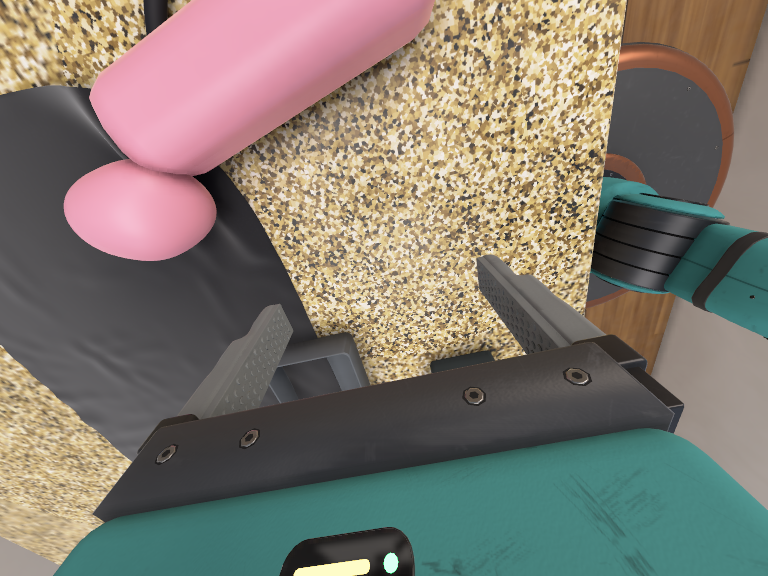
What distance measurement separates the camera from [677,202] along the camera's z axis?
378 mm

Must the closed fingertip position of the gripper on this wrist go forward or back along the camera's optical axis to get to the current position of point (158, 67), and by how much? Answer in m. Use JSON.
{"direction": "forward", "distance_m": 0.036}

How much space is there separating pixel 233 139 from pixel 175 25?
0.071 m

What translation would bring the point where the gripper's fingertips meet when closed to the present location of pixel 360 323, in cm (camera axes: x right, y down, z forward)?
(-3.3, 4.9, 25.3)

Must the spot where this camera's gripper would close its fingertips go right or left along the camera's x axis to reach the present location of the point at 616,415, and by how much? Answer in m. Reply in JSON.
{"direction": "right", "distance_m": 0.043}

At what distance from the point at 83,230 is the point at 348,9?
26.9cm

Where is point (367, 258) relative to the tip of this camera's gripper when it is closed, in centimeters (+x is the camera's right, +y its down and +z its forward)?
(-1.9, -4.4, 20.4)

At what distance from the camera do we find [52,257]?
1.127 ft

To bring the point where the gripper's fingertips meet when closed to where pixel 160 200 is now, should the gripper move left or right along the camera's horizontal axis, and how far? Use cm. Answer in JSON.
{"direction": "left", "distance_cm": 18.8}

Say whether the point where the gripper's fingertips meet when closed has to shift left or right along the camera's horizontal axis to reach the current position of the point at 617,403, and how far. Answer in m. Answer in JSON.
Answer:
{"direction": "right", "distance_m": 0.044}

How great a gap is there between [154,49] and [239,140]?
7.0 centimetres

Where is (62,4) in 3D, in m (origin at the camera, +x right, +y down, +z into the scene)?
(-0.284, -0.250, 0.238)

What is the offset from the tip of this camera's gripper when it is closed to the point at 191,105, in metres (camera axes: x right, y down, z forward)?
(-0.139, -0.139, 0.046)

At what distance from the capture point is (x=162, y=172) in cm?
23.2

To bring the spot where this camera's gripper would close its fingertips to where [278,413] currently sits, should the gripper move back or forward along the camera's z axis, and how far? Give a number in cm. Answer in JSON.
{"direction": "back", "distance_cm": 8.8}

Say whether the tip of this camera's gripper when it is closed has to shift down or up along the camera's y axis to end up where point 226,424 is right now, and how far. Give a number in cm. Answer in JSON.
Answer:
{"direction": "down", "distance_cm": 2.9}

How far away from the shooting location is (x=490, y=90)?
0.275 m

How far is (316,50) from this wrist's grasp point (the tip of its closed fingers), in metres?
0.184

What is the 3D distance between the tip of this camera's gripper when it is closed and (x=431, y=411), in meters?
0.100

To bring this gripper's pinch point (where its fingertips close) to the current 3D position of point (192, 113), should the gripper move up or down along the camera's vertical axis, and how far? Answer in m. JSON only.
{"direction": "up", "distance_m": 0.135}
